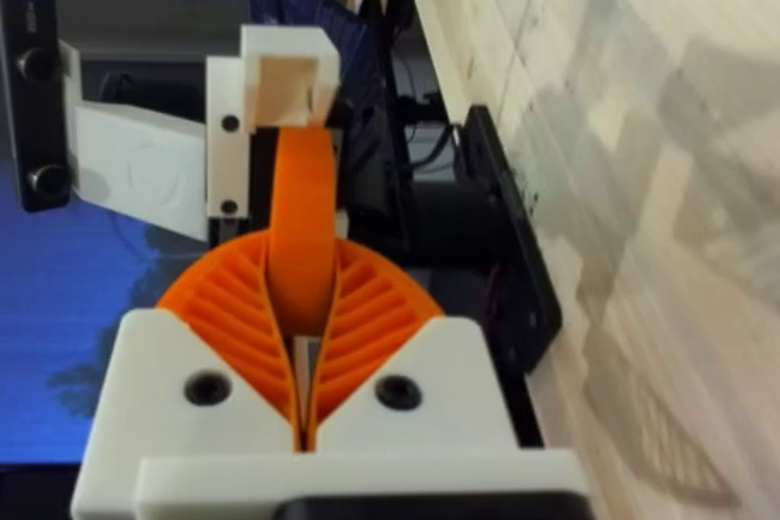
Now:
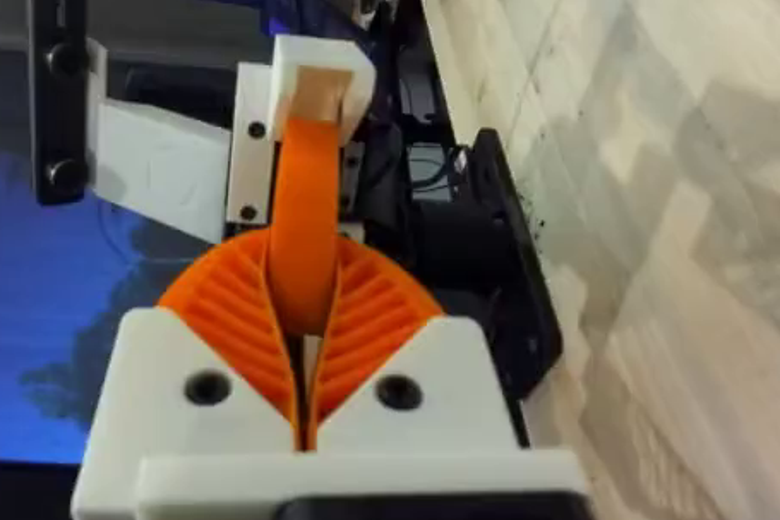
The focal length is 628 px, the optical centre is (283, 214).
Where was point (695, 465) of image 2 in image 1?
[695, 433]
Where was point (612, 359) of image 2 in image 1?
[611, 330]
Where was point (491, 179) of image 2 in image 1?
[483, 155]
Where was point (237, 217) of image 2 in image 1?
[219, 211]
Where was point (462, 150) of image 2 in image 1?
[454, 128]
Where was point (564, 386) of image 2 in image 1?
[566, 360]
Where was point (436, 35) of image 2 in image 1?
[424, 13]
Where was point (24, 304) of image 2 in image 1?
[42, 309]
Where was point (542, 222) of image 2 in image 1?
[536, 196]
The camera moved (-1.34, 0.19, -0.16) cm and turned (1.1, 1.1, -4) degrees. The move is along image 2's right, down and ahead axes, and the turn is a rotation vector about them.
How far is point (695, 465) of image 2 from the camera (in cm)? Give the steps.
Match in image 1: (695, 433)
Lens distortion: small
Without the rotation = (695, 433) rotated by (-1.1, -1.1, 4) degrees = (664, 472)
Disparity in x = 664 - 695 = -31 px
Pixels from centre = 664 - 283 = 381 px
Depth = (focal length * move right - pixels from centre * move ahead) / disparity = (628 * (-1.34) - 381 * (-0.16)) / (-31) = (-841.52 - (-60.96)) / (-31) = -780.56 / (-31) = 25.2 cm
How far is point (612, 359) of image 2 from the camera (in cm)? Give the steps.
Match in image 1: (611, 330)
Lens distortion: small
Without the rotation = (611, 330) rotated by (-1.1, -1.1, 4) degrees = (588, 363)
Disparity in x = 588 - 612 = -24 px
Pixels from centre = 588 - 283 = 305 px
Depth = (focal length * move right - pixels from centre * move ahead) / disparity = (628 * (-1.34) - 305 * (-0.16)) / (-24) = (-841.52 - (-48.8)) / (-24) = -792.72 / (-24) = 33.0 cm
